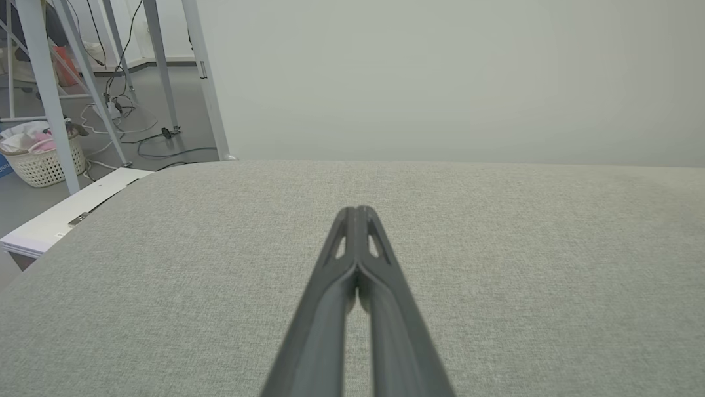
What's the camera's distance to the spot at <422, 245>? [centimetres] 30.5 centimetres
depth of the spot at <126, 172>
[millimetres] 872 millimetres
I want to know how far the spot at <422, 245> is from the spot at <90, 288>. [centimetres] 30.6 centimetres
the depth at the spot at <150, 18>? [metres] 1.256 metres
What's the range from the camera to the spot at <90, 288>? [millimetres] 273 millimetres
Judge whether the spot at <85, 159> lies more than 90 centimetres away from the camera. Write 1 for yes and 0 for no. 1
